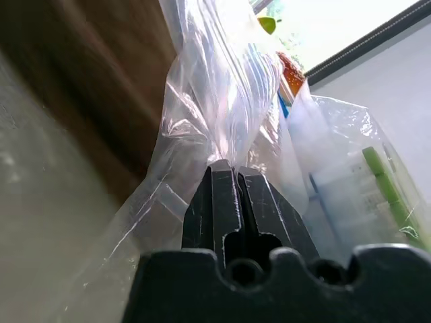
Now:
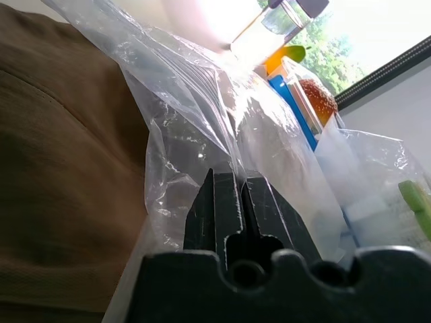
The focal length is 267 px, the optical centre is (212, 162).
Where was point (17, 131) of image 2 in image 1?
out of view
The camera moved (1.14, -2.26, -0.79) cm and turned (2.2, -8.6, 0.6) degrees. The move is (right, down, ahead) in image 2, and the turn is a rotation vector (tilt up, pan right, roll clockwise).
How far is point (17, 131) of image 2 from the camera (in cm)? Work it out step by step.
Same point in image 1: out of view, so can't triangulate
Depth ≈ 11.0 cm
